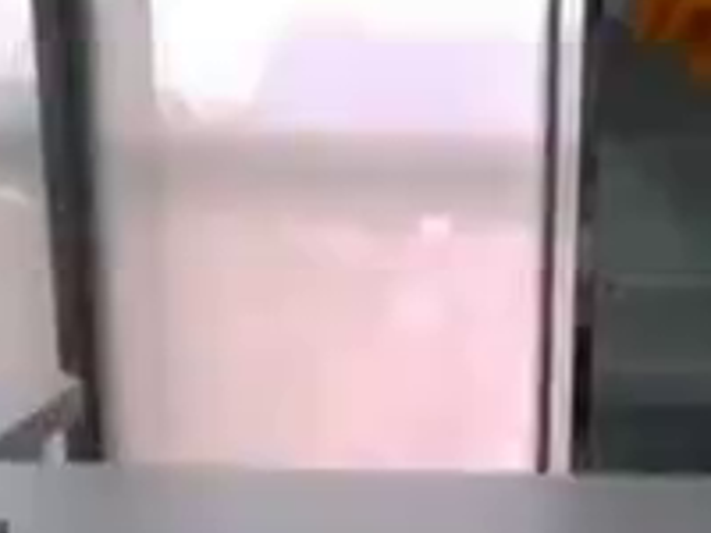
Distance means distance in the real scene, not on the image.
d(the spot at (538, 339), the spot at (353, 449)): 32 centimetres
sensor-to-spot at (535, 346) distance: 169 centimetres
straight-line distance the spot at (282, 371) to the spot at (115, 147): 40 centimetres
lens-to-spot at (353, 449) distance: 176 centimetres
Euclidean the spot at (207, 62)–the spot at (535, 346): 61 centimetres
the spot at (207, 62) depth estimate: 174 centimetres
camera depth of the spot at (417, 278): 171 centimetres
